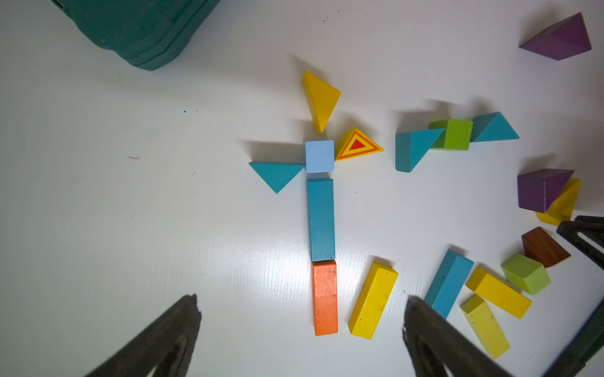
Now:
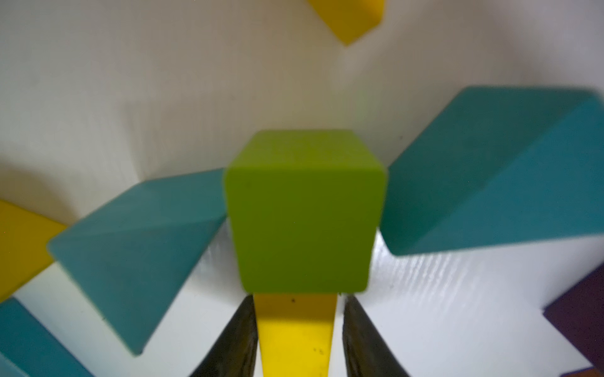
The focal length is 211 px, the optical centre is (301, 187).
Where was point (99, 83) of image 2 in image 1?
[397, 109]
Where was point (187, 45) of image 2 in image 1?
[419, 103]
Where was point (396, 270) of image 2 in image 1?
[460, 174]
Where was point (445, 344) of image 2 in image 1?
[477, 215]
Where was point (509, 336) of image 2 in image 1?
[498, 211]
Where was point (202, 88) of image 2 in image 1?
[419, 112]
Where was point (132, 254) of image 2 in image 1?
[424, 138]
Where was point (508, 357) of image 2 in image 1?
[500, 224]
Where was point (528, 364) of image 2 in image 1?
[508, 230]
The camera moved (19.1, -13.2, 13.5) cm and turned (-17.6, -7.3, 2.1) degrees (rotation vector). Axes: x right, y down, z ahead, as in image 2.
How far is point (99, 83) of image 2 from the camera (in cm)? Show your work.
Match in image 1: (397, 109)
Lens distortion: small
Corrected for the turn = (397, 109) rotated by (17.6, 7.3, -2.1) degrees = (451, 6)
Disparity in x = 451 - 99 = 352 px
Pixels from centre = 451 - 301 = 150 px
Depth = (focal length * move right - pixels from centre * move ahead) / disparity = (211 * 19.1 - 150 * 13.5) / 352 = (4030.1 - 2025) / 352 = 2005.1 / 352 = 5.7 cm
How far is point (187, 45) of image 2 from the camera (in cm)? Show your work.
Match in image 1: (419, 103)
Lens distortion: small, but non-square pixels can throw off triangulation
Depth ~ 5.4 cm
